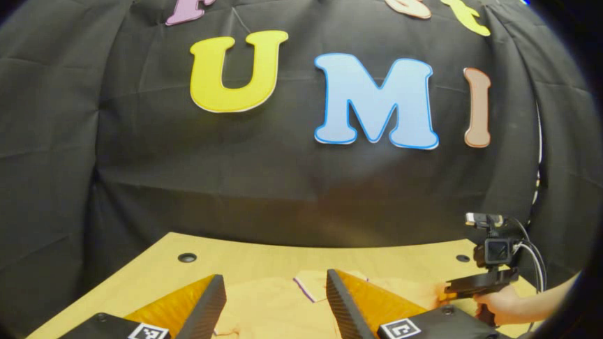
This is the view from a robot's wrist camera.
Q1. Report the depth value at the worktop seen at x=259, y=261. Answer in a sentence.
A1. It's 54.8 cm away.

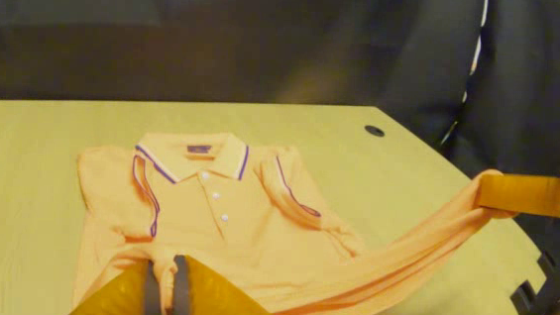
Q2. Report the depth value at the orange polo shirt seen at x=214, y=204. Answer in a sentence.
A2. It's 39.5 cm away.

